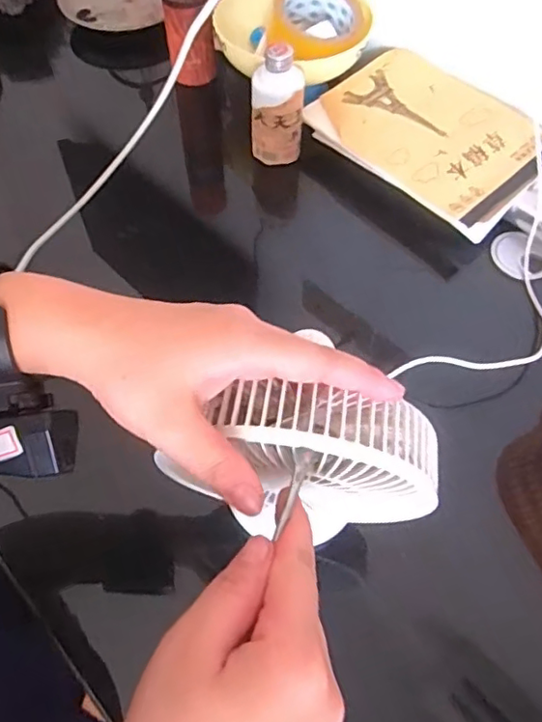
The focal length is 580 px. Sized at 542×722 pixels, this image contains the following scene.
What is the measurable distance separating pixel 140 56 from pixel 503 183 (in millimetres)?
507

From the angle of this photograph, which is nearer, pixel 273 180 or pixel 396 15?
pixel 273 180

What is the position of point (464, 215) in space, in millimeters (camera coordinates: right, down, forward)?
(176, -133, 530)

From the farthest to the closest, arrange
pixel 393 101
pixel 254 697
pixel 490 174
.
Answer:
pixel 393 101 > pixel 490 174 > pixel 254 697

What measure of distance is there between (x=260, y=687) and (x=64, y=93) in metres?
0.991

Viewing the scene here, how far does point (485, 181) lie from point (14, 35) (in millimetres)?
738

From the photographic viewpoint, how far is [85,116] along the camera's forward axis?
97.8cm

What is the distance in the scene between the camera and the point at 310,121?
608 mm

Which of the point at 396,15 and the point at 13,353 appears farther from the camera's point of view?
the point at 396,15

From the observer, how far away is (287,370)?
0.254 meters

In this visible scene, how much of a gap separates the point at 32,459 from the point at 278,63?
1.450 feet

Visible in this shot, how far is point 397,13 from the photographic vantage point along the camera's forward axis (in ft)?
2.581

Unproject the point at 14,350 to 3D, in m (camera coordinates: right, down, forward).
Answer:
(-0.107, -0.004, 0.239)

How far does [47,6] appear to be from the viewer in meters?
0.803

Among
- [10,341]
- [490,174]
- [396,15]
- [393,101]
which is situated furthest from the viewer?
[396,15]

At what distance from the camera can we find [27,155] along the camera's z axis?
1026 millimetres

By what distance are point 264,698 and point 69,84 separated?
3.237 feet

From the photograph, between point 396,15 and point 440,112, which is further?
point 396,15

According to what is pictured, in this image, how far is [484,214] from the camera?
53.3 cm

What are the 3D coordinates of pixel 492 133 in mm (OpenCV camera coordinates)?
(220, -227, 574)

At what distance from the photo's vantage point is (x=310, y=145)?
2.161 feet

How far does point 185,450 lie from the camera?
0.789 ft

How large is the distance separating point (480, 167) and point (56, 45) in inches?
27.19
